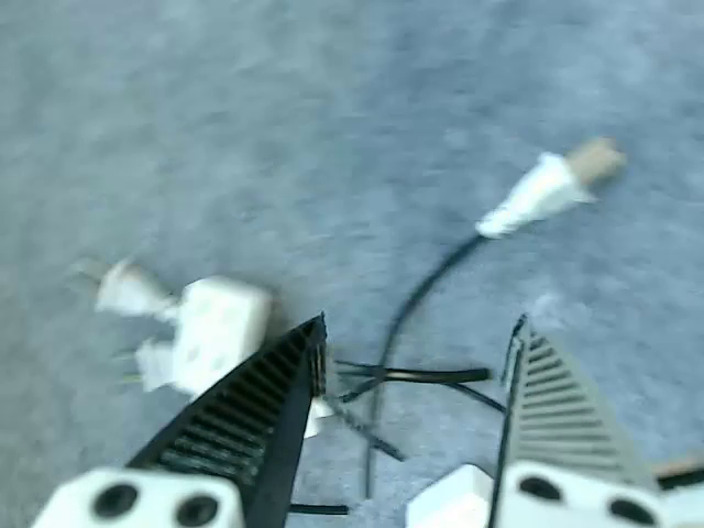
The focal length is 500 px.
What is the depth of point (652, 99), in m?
0.179
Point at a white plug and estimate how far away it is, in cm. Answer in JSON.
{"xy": [556, 184], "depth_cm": 18.6}
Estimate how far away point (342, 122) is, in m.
0.190
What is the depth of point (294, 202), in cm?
20.6
